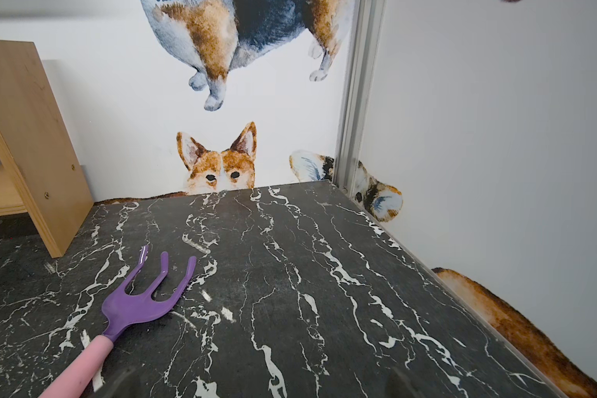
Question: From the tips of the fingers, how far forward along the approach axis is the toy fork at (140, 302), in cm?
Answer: Approx. 14.8 cm.

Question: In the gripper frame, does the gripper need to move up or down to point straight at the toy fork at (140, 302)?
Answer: It's down.

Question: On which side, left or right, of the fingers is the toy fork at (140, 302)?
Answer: Hmm, left.

